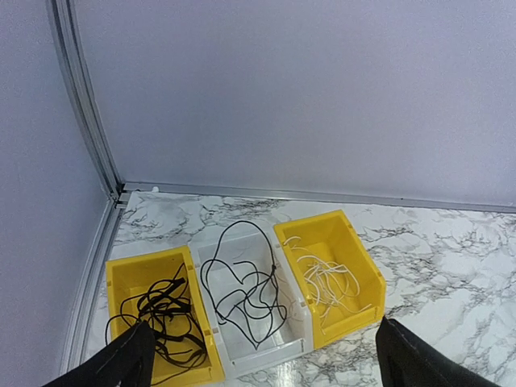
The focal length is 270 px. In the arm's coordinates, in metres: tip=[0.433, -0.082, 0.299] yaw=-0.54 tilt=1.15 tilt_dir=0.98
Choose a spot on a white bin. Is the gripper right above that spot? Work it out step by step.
White bin: at (253, 359)
Going straight down, the gripper lands at: (241, 379)
Gap right in the image ~ 0.013 m
Gap up in the image ~ 0.024 m
Image right, in the arm's axes = (cos(yaw), sin(yaw)) = (cos(-0.54), sin(-0.54)) = (0.858, -0.514)
Image up, in the arm's axes = (-sin(yaw), cos(yaw)) = (0.514, 0.858)
Move = gap right * image right + gap up * image up = 0.013 * (0.858, -0.514) + 0.024 * (0.514, 0.858) = (0.023, 0.014) m
Target = tip + move = (0.433, -0.082) + (0.023, 0.014) = (0.456, -0.068) m
Distance to move = sqrt(0.023**2 + 0.014**2) = 0.027 m
Lined up (within 0.02 m)? 0.027 >= 0.02, so no
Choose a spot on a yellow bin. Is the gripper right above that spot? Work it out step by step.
Yellow bin: at (326, 237)
Going straight down, the gripper lands at: (241, 379)
Gap right in the image ~ 0.140 m
Gap up in the image ~ 0.230 m
Image right, in the arm's axes = (cos(yaw), sin(yaw)) = (cos(-0.54), sin(-0.54)) = (0.858, -0.514)
Image up, in the arm's axes = (-sin(yaw), cos(yaw)) = (0.514, 0.858)
Move = gap right * image right + gap up * image up = 0.140 * (0.858, -0.514) + 0.230 * (0.514, 0.858) = (0.238, 0.125) m
Target = tip + move = (0.433, -0.082) + (0.238, 0.125) = (0.671, 0.043) m
Distance to move = sqrt(0.238**2 + 0.125**2) = 0.269 m
Lined up (within 0.02 m)? 0.269 >= 0.02, so no
